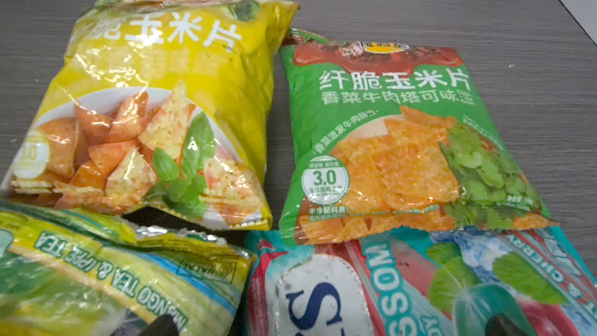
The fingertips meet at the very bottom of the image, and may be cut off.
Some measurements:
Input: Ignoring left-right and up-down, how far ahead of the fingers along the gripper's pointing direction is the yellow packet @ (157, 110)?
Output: Approx. 8 centimeters.
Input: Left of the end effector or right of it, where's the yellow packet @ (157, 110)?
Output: Going by the photo, left.
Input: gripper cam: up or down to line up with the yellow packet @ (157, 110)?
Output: I'd say up.
